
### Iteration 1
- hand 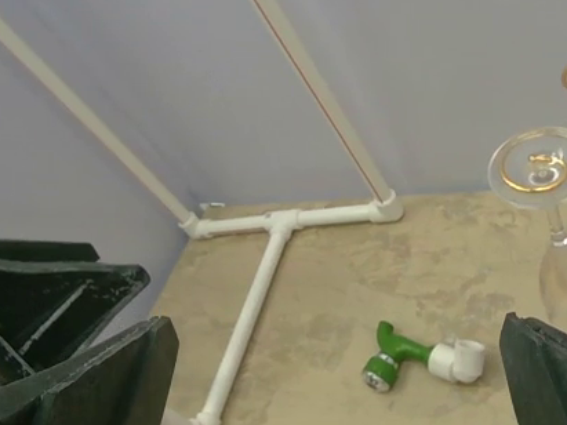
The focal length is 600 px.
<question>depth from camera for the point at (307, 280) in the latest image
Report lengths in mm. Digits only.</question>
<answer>900</answer>
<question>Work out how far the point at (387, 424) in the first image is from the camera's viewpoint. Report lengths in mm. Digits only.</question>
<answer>688</answer>

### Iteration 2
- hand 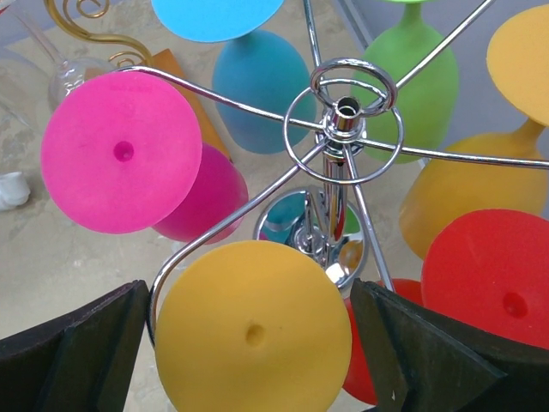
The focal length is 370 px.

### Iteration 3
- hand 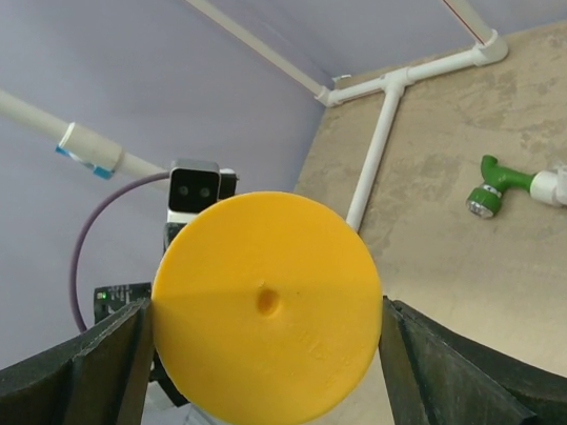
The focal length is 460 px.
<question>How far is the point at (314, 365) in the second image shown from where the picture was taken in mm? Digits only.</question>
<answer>139</answer>
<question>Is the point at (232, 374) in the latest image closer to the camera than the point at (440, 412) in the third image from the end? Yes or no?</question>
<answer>Yes</answer>
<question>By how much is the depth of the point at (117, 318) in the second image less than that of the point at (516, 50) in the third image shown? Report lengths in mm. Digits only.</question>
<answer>582</answer>
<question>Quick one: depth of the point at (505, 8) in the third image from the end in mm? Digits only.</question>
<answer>623</answer>
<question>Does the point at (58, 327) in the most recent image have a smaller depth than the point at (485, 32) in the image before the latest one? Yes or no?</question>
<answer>No</answer>
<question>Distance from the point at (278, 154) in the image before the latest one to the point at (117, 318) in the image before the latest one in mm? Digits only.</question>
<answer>426</answer>
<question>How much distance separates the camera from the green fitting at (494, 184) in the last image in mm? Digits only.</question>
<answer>601</answer>
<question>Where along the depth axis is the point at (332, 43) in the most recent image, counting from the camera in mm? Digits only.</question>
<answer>943</answer>
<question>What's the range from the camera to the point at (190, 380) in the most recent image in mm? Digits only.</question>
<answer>135</answer>
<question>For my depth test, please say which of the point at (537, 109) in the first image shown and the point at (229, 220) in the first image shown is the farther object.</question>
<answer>point at (229, 220) in the first image shown</answer>
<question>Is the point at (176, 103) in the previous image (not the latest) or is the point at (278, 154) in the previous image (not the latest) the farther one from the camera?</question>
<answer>point at (278, 154) in the previous image (not the latest)</answer>
